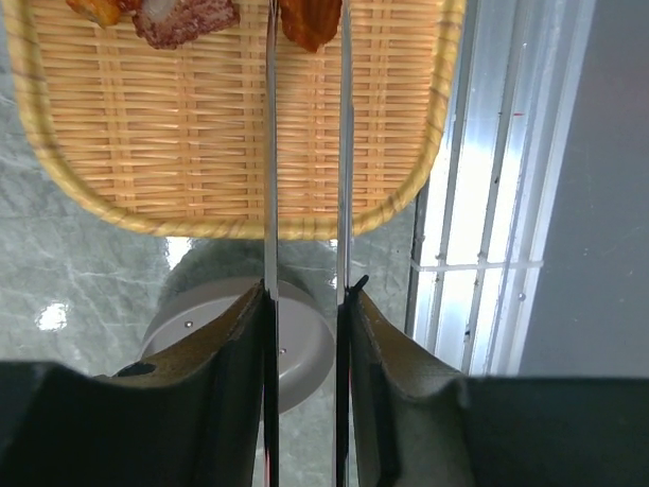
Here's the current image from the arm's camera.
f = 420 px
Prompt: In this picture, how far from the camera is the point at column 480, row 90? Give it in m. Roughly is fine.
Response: 0.23 metres.

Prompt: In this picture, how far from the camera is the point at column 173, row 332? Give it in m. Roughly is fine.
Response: 0.23 metres.

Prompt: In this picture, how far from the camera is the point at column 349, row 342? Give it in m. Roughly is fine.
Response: 0.12 metres.

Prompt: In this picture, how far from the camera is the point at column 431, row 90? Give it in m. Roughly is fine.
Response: 0.21 metres.

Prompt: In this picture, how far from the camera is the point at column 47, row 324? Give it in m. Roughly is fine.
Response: 0.24 metres.

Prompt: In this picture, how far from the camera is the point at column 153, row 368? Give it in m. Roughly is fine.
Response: 0.08 metres.

